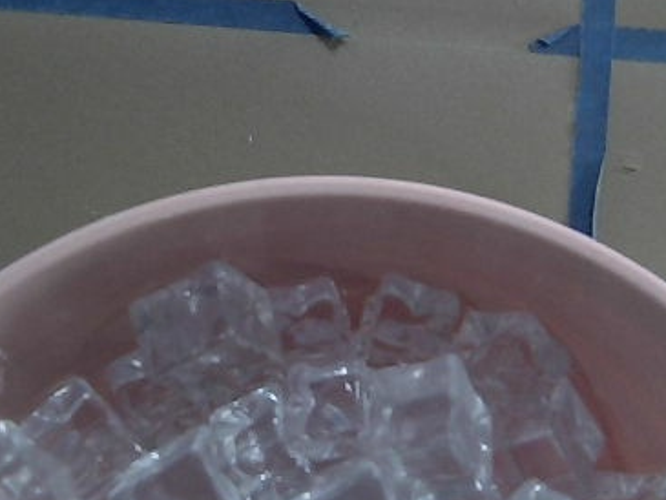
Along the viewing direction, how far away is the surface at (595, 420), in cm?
Depth: 18.9 cm.
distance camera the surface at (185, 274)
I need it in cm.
Roughly 17.4 cm from the viewpoint.
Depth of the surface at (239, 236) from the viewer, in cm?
Estimated at 16.2 cm.
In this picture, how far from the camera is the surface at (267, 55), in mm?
I'd estimate 251 mm.
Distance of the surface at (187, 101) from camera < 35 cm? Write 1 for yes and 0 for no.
1
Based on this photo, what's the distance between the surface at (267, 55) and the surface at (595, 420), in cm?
Looks like 13.8 cm.
